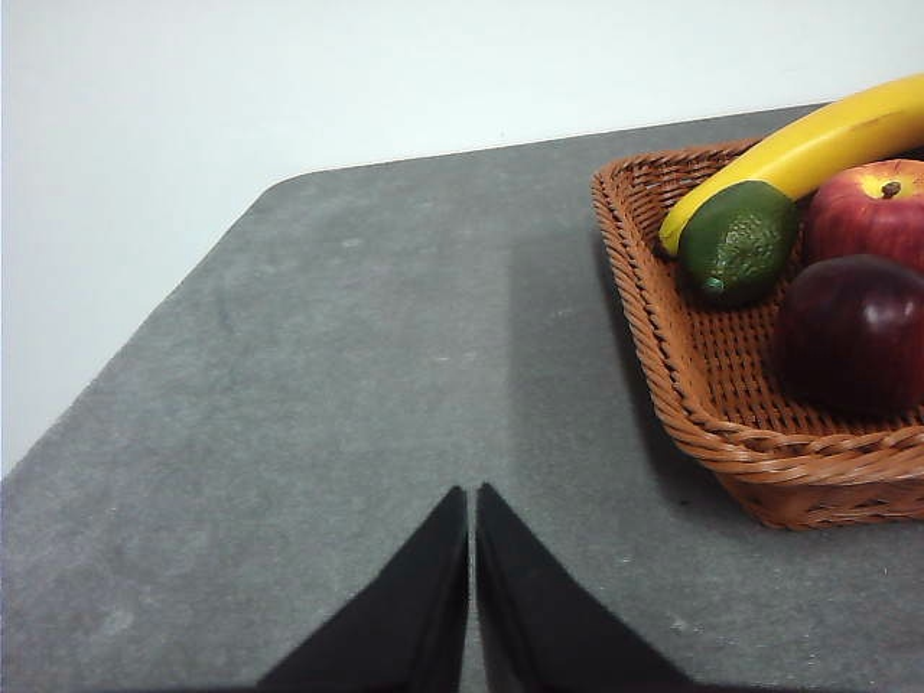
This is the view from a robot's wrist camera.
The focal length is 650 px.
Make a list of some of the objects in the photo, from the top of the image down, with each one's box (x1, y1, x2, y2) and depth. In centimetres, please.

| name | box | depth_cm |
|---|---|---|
| yellow banana | [660, 72, 924, 256] | 35.8 |
| brown wicker basket | [592, 140, 924, 528] | 30.5 |
| red apple | [803, 159, 924, 273] | 29.6 |
| green avocado | [679, 180, 798, 308] | 32.8 |
| dark red apple | [772, 254, 924, 414] | 24.9 |

